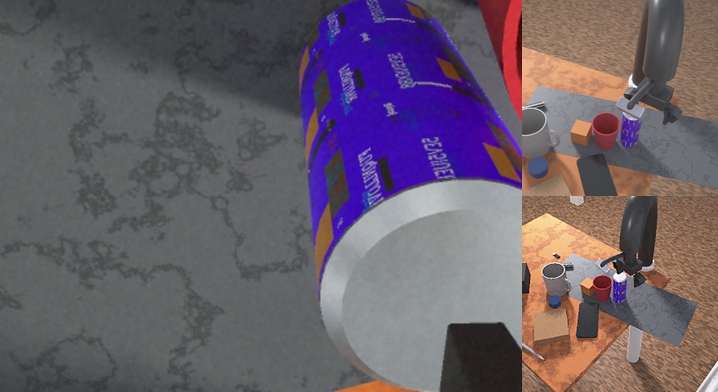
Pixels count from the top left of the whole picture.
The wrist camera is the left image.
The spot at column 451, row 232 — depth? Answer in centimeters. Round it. Somewhere near 14 centimeters.
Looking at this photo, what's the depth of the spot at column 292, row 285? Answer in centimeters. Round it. Roughly 32 centimeters from the viewpoint.
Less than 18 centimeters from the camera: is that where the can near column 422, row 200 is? Yep
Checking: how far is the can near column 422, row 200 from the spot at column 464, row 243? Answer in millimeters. About 12 millimeters, straight-line.
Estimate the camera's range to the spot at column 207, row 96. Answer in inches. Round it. It's roughly 11 inches from the lens.
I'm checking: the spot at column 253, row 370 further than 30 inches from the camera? Nope
